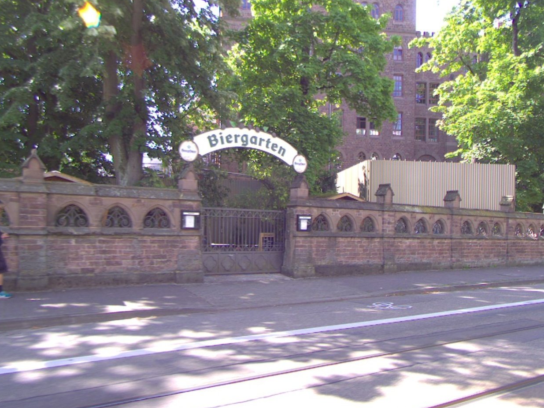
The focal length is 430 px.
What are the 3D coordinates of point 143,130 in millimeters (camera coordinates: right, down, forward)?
(-3786, -2065, 12792)

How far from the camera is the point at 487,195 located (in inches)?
834

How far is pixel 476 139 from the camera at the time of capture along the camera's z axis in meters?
29.5

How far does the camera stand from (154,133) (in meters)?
13.9

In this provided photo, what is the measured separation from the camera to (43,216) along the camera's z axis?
9.22 meters

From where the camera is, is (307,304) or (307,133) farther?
(307,133)

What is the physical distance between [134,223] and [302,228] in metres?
4.91

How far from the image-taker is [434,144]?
144 feet

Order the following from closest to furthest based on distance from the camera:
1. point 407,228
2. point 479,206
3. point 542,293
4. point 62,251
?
point 62,251 < point 542,293 < point 407,228 < point 479,206

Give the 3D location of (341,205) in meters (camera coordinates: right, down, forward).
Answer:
(2.17, 0.07, 13.75)

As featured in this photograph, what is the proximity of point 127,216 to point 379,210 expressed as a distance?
8.23m

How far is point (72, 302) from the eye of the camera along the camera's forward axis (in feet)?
25.7

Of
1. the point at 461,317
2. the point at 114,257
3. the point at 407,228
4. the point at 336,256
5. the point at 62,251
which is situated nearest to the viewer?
the point at 461,317

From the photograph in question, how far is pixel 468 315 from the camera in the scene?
769 cm

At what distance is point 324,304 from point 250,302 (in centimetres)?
153

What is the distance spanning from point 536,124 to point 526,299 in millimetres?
16577

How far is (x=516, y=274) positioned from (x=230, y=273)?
31.2ft

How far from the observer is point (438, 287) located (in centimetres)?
1196

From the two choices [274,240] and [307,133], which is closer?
[274,240]

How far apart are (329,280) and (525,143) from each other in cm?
1759

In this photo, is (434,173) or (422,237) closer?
(422,237)

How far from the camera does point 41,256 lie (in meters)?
9.09

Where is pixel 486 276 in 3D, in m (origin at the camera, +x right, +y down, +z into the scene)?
(6.71, 2.19, 13.66)
